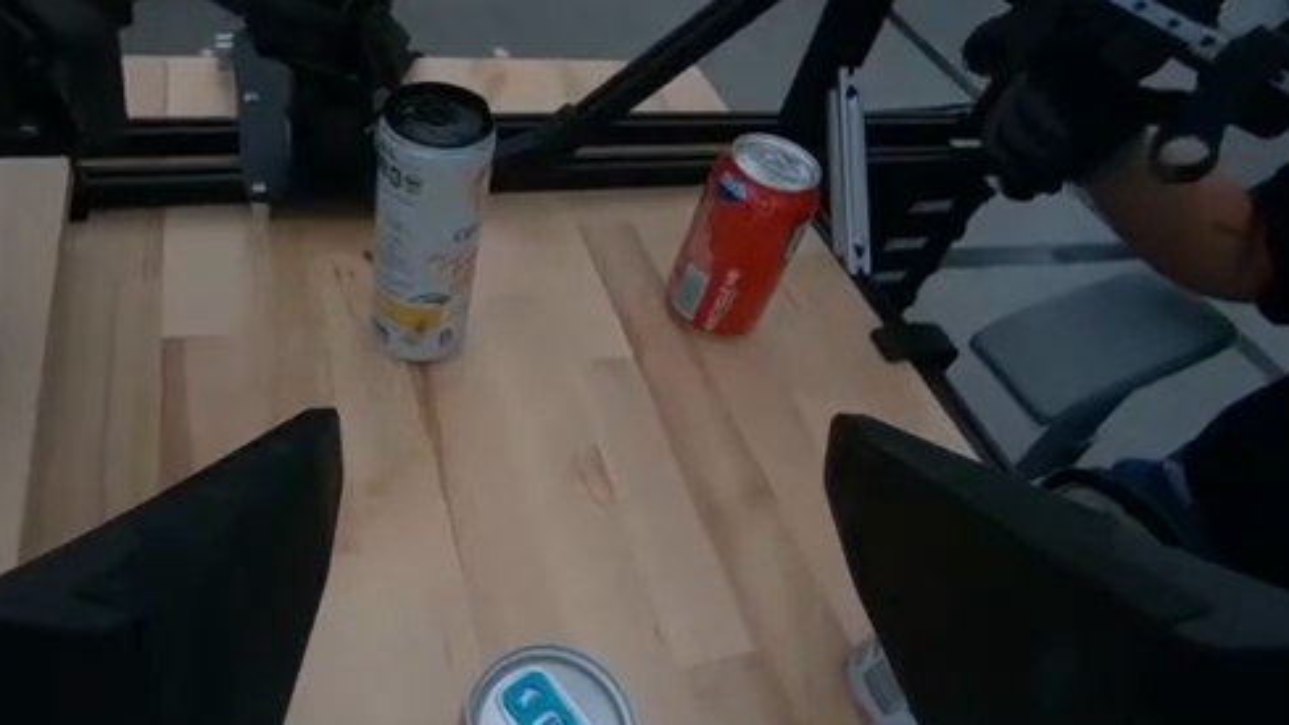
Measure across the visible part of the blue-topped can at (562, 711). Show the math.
Real size ≈ 4.8 cm
Edge pixels: (467, 711), (631, 711)
Apparent size = 631 - 467 = 164 px
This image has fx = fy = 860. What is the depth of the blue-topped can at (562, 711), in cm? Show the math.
Distance = focal length × real size / apparent size = 860 × 4.8 / 164 = 25.2 cm
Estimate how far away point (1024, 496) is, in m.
0.08
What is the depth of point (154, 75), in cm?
66.1
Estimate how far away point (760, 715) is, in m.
0.39
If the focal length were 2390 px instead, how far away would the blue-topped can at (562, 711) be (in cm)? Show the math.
Distance = focal length × real size / apparent size = 2390 × 4.8 / 164 = 70.0 cm
